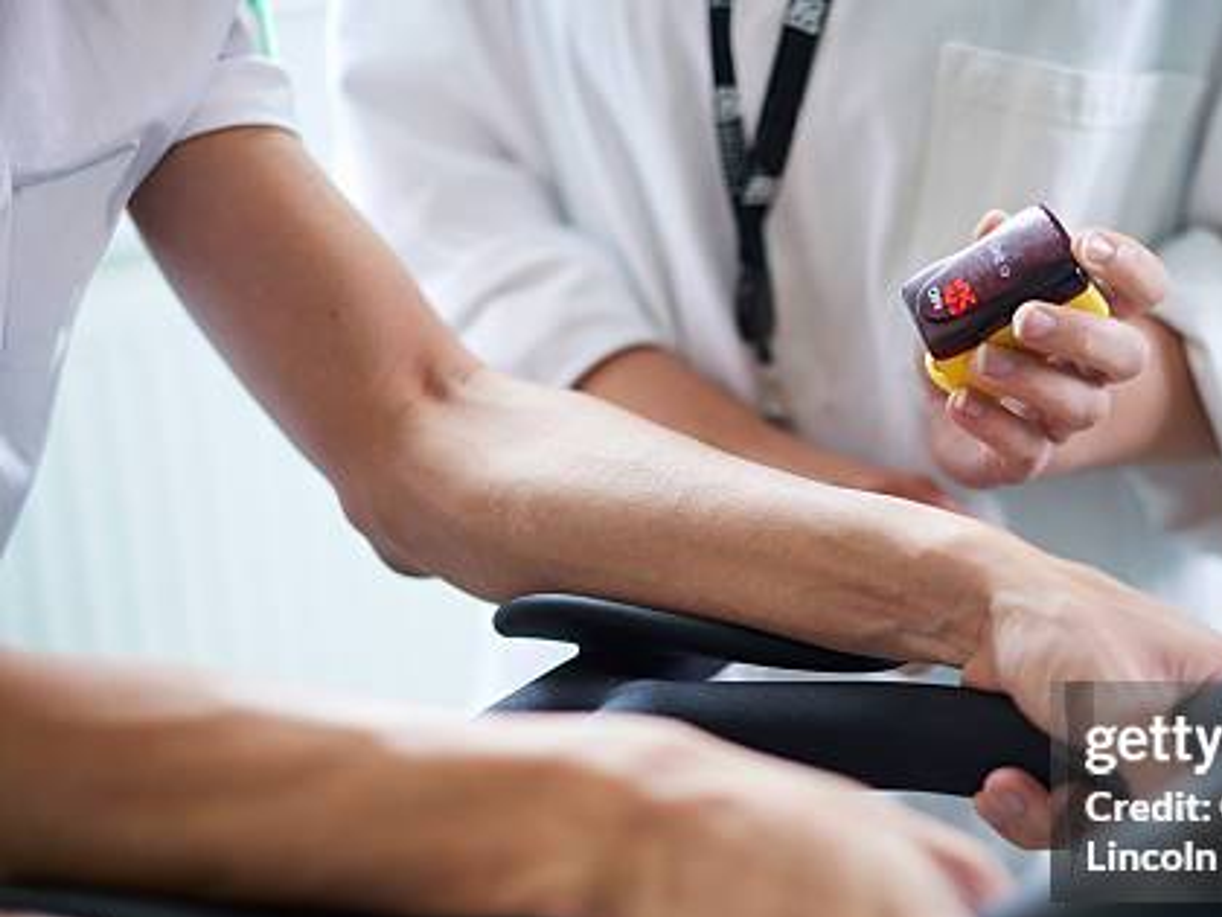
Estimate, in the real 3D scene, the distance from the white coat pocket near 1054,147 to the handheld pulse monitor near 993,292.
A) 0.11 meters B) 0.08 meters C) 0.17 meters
C)

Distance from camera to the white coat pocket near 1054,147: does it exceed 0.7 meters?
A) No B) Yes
B)

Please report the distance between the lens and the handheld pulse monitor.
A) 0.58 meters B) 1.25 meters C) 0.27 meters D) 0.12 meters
B)

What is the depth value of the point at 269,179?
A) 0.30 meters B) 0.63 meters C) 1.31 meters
C)

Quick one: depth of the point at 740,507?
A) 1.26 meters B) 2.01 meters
A)

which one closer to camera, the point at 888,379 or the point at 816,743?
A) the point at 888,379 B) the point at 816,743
B)

